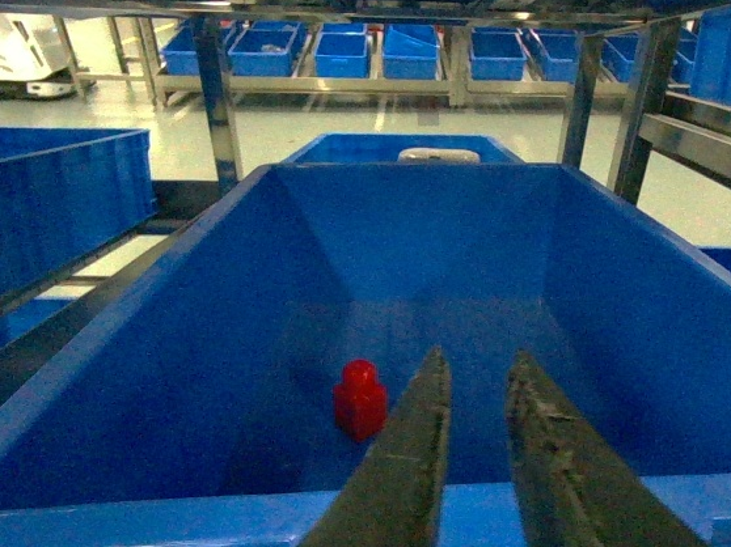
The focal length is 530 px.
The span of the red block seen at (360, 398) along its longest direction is 0.064 m.
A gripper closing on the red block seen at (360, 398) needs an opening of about 0.043 m.
